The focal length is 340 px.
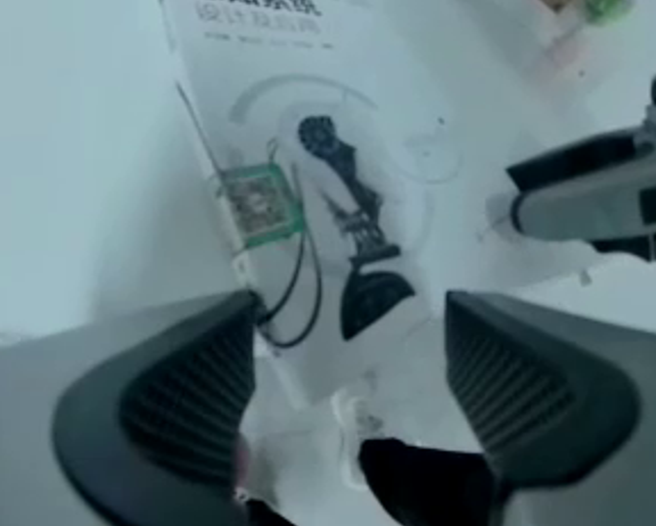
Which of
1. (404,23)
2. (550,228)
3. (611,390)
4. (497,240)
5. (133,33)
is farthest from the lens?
(404,23)

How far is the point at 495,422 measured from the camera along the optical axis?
0.083 metres

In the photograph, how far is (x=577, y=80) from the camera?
63.5cm

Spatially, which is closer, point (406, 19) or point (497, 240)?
point (497, 240)

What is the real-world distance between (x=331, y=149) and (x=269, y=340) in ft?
0.276

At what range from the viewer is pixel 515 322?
7.2cm

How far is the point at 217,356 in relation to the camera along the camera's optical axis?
86 millimetres

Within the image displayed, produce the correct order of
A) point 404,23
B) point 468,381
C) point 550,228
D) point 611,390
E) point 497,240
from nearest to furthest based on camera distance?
point 611,390, point 468,381, point 550,228, point 497,240, point 404,23

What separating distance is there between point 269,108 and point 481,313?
116 mm

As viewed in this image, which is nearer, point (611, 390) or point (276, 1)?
point (611, 390)

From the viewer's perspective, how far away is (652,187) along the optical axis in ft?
0.406

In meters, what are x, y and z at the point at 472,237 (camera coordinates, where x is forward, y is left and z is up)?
(0.181, -0.078, 0.010)

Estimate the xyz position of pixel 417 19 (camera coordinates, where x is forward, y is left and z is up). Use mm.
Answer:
(295, -99, 255)

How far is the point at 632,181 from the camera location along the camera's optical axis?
0.415 feet

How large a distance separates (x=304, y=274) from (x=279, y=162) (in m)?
0.045

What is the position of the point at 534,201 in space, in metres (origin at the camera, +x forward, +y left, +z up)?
(0.164, -0.108, 0.026)

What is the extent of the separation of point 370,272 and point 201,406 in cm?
8.4

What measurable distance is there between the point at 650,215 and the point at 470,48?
1.067 ft

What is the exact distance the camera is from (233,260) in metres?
0.117

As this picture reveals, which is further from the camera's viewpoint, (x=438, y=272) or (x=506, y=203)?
(x=506, y=203)

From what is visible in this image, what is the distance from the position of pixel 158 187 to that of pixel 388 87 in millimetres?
152

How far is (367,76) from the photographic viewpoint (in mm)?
185

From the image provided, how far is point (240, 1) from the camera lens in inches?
5.93
